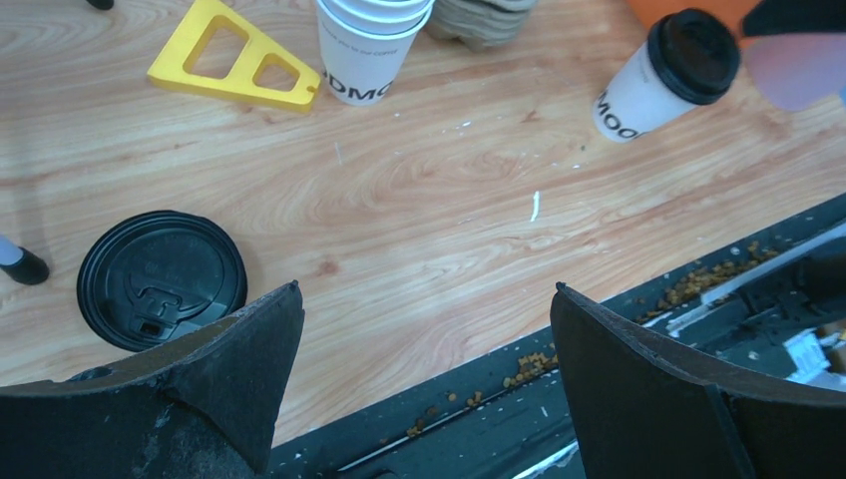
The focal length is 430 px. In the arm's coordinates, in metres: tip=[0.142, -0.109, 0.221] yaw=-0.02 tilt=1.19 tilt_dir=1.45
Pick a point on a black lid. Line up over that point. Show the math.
Black lid: pixel (163, 274)
Going straight down, the gripper lands at: (363, 337)
Error right in the picture ~ -0.138 m
Error up in the picture ~ 0.033 m
Picture right, in the arm's axes = (cos(yaw), sin(yaw)) = (cos(-0.02), sin(-0.02)) = (1.000, -0.020)
Picture up, in the arm's axes = (-sin(yaw), cos(yaw)) = (0.020, 1.000)
Move = error right * picture right + error up * picture up = -0.138 * (1.000, -0.020) + 0.033 * (0.020, 1.000) = (-0.137, 0.036) m
Goal = tip + move = (0.142, -0.109) + (-0.137, 0.036) = (0.005, -0.073) m
Distance to move = sqrt((-0.137)**2 + 0.036**2) = 0.142 m
Lined up before moving (within 0.02 m)? 0.142 >= 0.02, so no
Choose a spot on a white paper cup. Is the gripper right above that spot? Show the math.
White paper cup: pixel (362, 55)
Going straight down, the gripper lands at: (363, 337)
Error right in the picture ~ -0.019 m
Error up in the picture ~ 0.202 m
Picture right, in the arm's axes = (cos(yaw), sin(yaw)) = (cos(-0.02), sin(-0.02)) = (1.000, -0.020)
Picture up, in the arm's axes = (-sin(yaw), cos(yaw)) = (0.020, 1.000)
Move = error right * picture right + error up * picture up = -0.019 * (1.000, -0.020) + 0.202 * (0.020, 1.000) = (-0.015, 0.202) m
Goal = tip + move = (0.142, -0.109) + (-0.015, 0.202) = (0.127, 0.093) m
Distance to move = sqrt((-0.015)**2 + 0.202**2) = 0.203 m
Lined up (within 0.02 m)? 0.203 >= 0.02, so no
